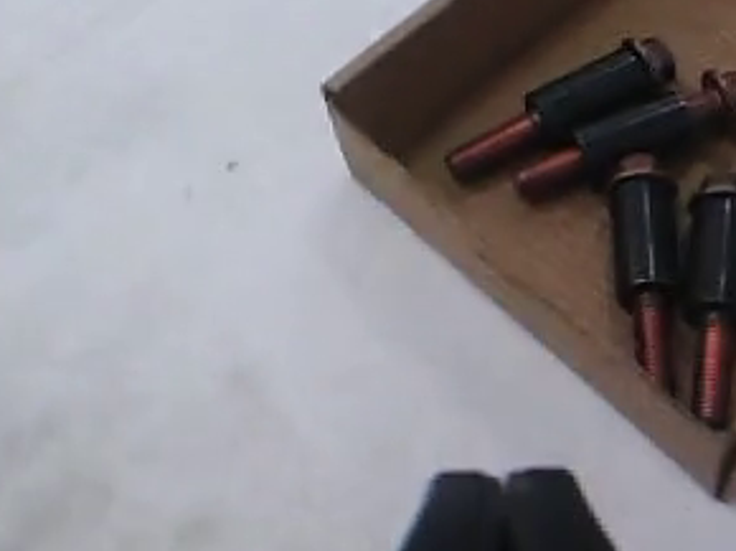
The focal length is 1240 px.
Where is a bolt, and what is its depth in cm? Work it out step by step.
Position in the image: (625, 77)
Endpoints: (449, 169), (669, 53)
Span in the image = sqrt((669 - 449)^2 + (169 - 53)^2) = 249 px
True span: about 7.3 cm
Distance from the camera = focal length * true span / span in the image = 1240 * 7.3 / 249 = 36.4 cm
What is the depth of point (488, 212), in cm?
36.1
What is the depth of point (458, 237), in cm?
32.9
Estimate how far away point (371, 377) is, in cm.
33.7
